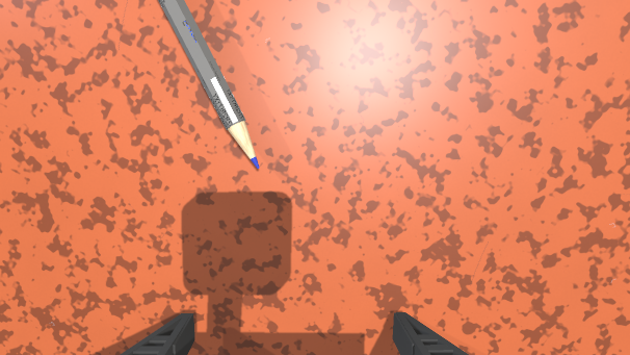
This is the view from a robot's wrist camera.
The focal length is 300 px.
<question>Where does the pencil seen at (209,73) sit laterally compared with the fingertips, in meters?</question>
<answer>Left by 0.032 m.</answer>
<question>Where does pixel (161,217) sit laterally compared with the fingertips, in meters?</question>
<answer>Left by 0.058 m.</answer>
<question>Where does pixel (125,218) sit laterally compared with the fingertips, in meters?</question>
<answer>Left by 0.074 m.</answer>
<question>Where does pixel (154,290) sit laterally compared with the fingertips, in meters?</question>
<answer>Left by 0.064 m.</answer>
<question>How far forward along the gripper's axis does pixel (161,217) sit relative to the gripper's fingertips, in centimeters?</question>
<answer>Roughly 0.7 cm.</answer>
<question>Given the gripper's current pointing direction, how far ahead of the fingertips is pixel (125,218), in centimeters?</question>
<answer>Roughly 0.8 cm.</answer>
